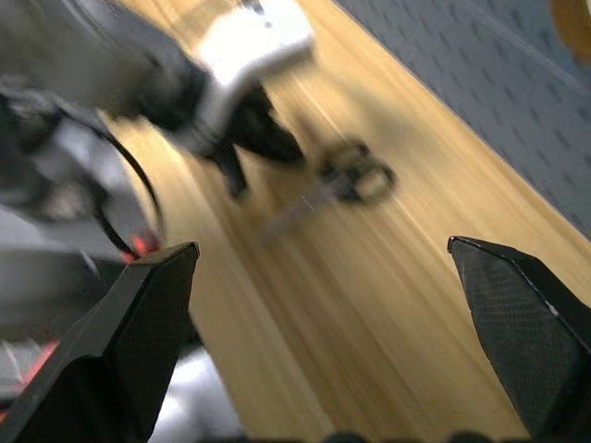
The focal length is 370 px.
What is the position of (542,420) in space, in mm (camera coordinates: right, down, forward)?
(47, 37, 69)

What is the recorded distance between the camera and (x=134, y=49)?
0.19 m

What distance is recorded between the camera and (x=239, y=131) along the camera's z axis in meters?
0.25

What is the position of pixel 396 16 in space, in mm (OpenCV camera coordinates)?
(93, -189, 335)

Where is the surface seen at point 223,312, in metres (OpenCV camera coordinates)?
(-0.057, 0.071, 0.286)

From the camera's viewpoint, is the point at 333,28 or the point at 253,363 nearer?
the point at 253,363

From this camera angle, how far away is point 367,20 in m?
0.38

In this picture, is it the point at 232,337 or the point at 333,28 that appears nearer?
the point at 232,337

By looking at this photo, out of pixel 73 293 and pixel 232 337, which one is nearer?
pixel 232 337

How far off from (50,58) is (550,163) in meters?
0.33

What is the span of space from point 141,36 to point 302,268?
0.628 ft

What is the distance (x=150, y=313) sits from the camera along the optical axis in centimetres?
7.4

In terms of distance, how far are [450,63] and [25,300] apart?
1.396ft

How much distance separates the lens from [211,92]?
0.22 m

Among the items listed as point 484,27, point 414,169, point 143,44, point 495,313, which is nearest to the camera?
point 495,313

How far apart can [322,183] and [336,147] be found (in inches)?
1.50

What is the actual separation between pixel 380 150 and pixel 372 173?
25mm

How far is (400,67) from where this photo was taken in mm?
359

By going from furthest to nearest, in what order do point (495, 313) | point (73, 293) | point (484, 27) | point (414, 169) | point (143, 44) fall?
point (73, 293) → point (414, 169) → point (484, 27) → point (143, 44) → point (495, 313)

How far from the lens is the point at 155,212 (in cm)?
32.2

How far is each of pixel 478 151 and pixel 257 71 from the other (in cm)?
20.7

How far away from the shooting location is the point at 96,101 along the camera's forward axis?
197mm

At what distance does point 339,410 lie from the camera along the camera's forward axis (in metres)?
0.26
